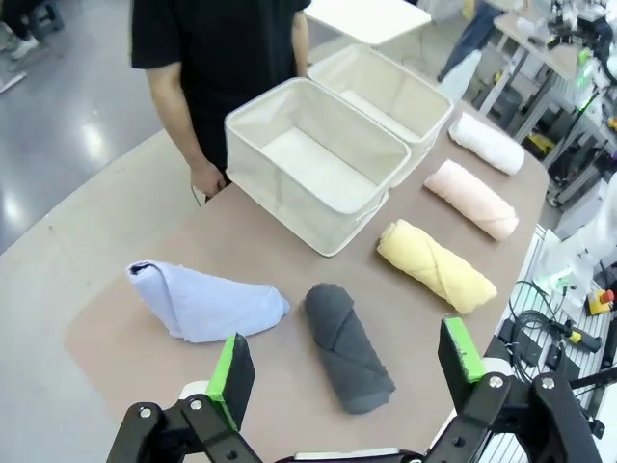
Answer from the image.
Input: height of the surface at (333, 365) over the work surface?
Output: 55 mm
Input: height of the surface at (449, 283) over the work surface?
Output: 62 mm
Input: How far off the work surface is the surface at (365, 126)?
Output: 119 mm
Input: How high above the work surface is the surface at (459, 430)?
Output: 490 mm
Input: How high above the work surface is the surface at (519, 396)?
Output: 484 mm
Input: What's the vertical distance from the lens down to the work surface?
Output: 565 mm
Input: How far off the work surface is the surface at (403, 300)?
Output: 0 mm
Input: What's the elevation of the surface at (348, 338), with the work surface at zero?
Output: 71 mm
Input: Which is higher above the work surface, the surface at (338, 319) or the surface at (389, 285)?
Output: the surface at (338, 319)
